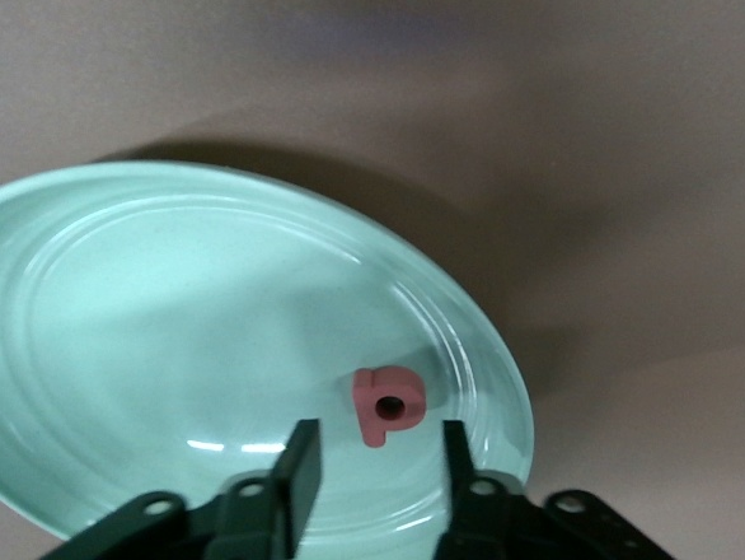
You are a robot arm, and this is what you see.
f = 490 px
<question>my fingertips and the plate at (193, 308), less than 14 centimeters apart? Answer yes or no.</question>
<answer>yes</answer>
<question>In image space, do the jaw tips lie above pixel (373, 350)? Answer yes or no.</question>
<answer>no</answer>
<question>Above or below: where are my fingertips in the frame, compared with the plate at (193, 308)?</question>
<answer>below</answer>
